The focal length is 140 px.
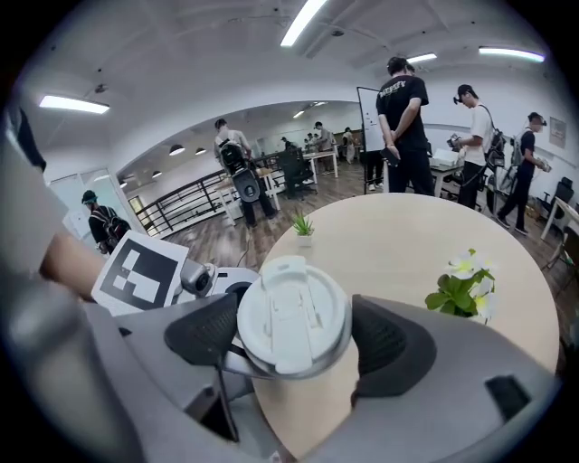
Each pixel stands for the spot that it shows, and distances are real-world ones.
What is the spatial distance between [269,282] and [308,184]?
10.659 feet

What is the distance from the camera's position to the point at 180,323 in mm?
40

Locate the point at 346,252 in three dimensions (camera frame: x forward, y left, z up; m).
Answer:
(0.363, -0.150, -0.069)

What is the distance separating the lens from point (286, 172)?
9.000 feet

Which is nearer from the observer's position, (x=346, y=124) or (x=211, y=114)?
(x=211, y=114)

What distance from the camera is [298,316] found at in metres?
0.09

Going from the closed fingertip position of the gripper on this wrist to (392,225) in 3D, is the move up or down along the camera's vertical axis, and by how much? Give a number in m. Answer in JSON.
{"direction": "up", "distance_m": 0.061}

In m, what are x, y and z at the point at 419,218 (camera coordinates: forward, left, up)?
(0.404, -0.477, 0.036)

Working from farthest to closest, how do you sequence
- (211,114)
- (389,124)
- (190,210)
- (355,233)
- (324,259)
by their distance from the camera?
(190,210)
(211,114)
(389,124)
(355,233)
(324,259)

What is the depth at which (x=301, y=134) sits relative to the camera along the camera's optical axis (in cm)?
371.5

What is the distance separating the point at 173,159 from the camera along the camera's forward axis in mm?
2890

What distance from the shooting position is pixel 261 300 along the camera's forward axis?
0.297 ft

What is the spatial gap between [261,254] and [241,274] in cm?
143.6

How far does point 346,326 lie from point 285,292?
0.05 m

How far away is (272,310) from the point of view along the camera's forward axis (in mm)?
78

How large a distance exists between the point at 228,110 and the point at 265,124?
150.2 centimetres

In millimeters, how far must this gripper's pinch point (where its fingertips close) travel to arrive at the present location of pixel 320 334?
45

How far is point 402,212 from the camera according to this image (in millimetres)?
461

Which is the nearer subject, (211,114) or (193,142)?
(211,114)

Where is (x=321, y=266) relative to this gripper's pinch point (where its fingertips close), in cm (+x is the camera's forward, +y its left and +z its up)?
(23.7, -8.3, -4.6)

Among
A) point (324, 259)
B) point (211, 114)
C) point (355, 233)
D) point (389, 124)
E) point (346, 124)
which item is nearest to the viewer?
point (324, 259)

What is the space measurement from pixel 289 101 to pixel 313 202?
227.9 centimetres

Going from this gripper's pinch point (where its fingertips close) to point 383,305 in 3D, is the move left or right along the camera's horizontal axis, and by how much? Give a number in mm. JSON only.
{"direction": "right", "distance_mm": 57}

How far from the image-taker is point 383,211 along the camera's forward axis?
495mm

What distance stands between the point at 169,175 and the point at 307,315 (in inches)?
187.50

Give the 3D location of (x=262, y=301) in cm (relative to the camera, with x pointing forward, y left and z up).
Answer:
(8.5, 2.0, -5.0)
